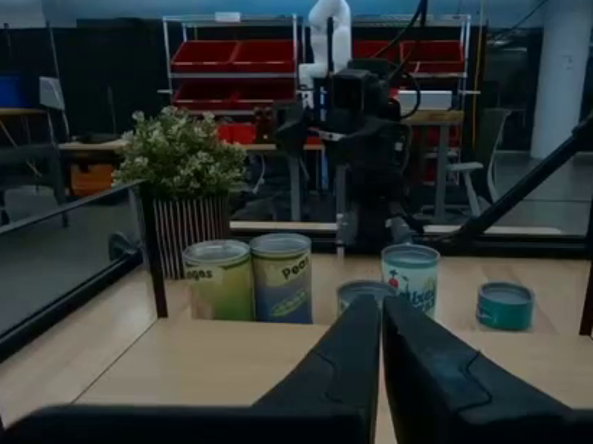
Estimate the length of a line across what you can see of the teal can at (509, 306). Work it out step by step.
Physical size ≈ 5.9 cm
Endpoints: (478, 306), (533, 306)
Apparent size = 533 - 478 = 55 px
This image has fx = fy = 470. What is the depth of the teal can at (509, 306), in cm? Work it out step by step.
Depth = focal length × physical size / apparent size = 470 × 5.9 / 55 = 50.4 cm
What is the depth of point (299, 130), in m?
0.584
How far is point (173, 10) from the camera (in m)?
4.152
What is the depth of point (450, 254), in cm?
76.5
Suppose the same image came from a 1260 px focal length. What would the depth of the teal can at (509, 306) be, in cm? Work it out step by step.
Depth = focal length × physical size / apparent size = 1260 × 5.9 / 55 = 135.2 cm
